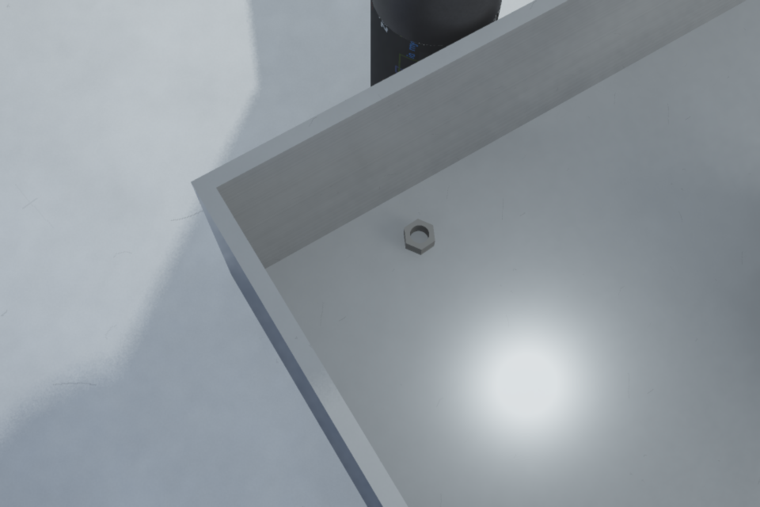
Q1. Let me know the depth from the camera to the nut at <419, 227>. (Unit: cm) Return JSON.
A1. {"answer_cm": 50.3}

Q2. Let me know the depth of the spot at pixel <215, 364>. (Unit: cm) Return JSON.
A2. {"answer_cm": 48.2}

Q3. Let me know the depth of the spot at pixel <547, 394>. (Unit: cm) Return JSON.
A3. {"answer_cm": 47.5}

